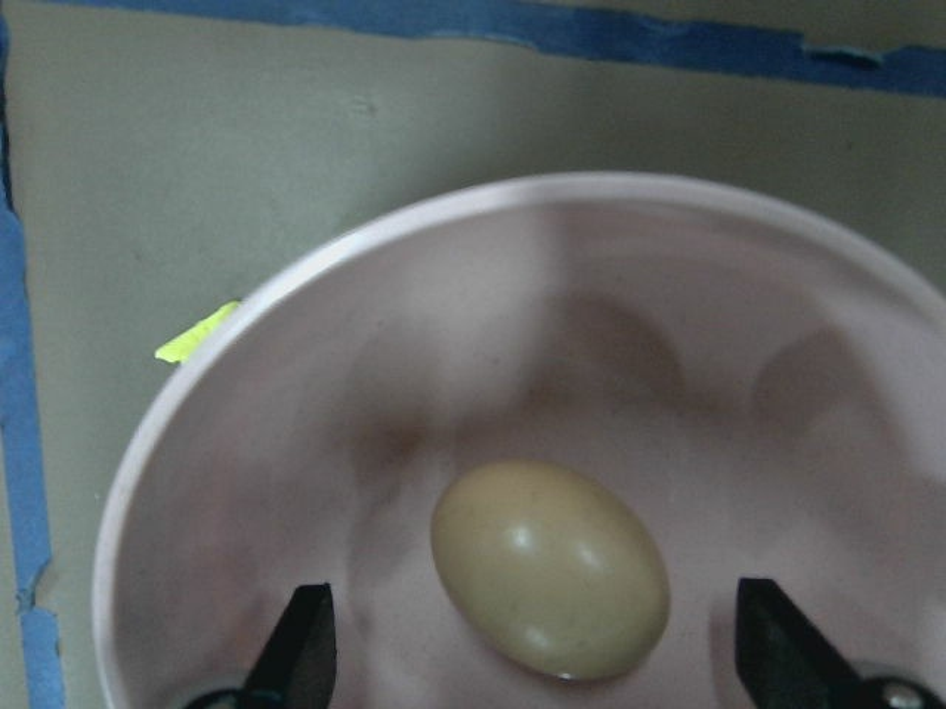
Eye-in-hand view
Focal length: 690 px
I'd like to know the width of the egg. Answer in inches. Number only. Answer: 2.2
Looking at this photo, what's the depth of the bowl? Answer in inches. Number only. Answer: 5.8
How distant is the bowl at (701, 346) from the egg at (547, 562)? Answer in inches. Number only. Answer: 2.2
